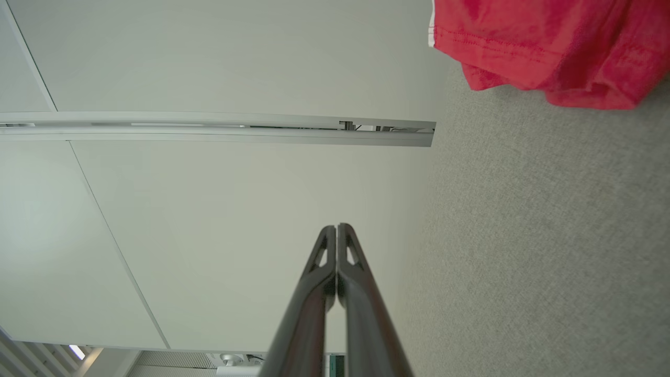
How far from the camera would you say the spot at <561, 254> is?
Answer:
about 0.144 metres
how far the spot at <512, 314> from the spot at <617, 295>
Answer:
about 0.084 metres
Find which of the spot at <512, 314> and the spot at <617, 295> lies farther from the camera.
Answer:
the spot at <512, 314>
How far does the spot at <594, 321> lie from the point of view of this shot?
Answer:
about 0.127 metres
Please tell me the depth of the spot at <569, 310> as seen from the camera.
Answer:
about 0.141 metres
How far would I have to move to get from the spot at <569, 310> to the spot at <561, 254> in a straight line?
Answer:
about 0.032 metres
